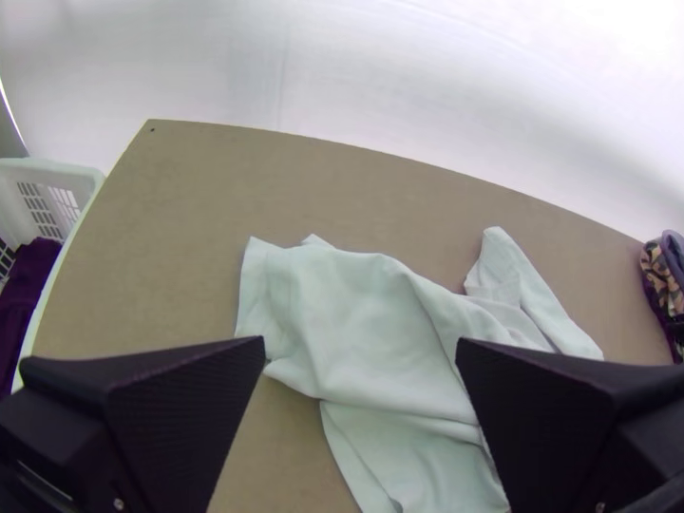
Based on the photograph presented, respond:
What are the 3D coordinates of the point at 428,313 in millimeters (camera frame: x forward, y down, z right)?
(275, 50, 75)

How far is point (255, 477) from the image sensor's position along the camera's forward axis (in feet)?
0.73

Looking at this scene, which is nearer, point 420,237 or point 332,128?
point 420,237

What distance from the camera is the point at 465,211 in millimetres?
420

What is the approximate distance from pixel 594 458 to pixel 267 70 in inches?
19.04

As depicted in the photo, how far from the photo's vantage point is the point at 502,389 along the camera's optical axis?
75 mm

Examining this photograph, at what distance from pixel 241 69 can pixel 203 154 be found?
13.1 centimetres

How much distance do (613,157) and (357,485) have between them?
0.66 metres

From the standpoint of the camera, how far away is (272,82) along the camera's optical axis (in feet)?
1.34

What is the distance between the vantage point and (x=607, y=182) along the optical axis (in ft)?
1.60

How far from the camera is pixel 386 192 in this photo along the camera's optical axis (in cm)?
40.9

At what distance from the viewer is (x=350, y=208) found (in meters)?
0.38

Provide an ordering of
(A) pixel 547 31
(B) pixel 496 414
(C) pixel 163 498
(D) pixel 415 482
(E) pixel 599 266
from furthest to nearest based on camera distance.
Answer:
1. (E) pixel 599 266
2. (A) pixel 547 31
3. (D) pixel 415 482
4. (B) pixel 496 414
5. (C) pixel 163 498

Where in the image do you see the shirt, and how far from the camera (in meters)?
(372, 332), 0.275 meters

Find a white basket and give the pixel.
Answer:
(49, 171)

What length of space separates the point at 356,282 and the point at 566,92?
42.7cm

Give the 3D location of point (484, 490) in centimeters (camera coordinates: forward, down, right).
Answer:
(23.2, 22.5, 13.3)

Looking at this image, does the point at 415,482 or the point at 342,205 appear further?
the point at 342,205

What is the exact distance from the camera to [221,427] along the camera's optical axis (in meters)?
0.08
